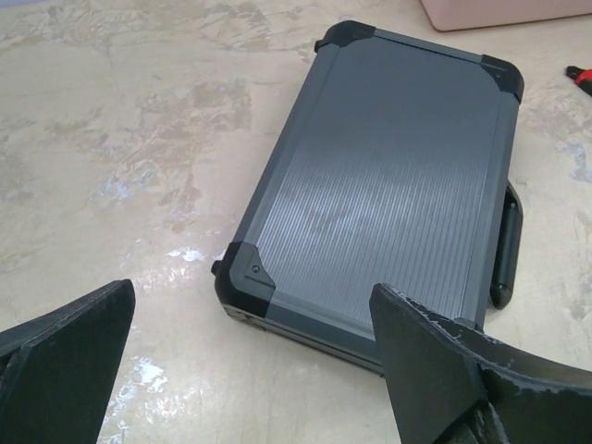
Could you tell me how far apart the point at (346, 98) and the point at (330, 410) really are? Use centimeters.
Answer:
29.3 cm
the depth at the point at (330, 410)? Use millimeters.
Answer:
367 mm
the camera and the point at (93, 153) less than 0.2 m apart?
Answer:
nope
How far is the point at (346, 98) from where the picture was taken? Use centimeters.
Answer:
38.9 cm
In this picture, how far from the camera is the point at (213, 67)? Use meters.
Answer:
0.526 m
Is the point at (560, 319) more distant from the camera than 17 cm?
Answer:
yep
